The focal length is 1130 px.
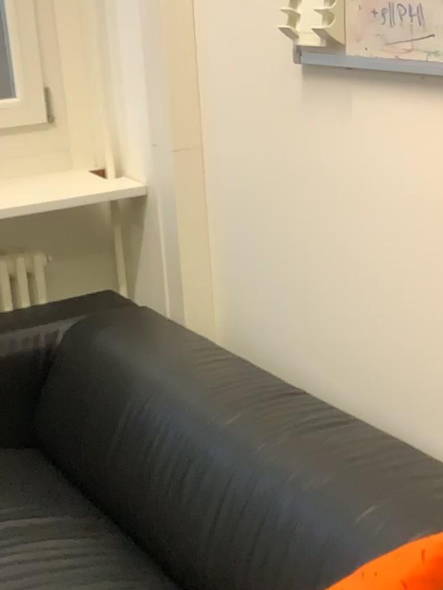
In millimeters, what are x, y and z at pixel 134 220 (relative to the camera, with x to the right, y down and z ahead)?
(-235, -199, 3063)

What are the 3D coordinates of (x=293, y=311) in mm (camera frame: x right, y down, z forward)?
(139, 31, 2197)

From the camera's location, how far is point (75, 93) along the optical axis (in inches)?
114

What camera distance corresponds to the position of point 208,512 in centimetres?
187

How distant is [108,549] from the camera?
206cm

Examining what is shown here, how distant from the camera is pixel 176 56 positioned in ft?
7.83

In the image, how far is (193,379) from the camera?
7.18 feet

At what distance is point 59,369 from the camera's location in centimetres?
254

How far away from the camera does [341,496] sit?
169 centimetres

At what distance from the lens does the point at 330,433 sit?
6.25ft

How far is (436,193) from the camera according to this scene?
1.72 metres
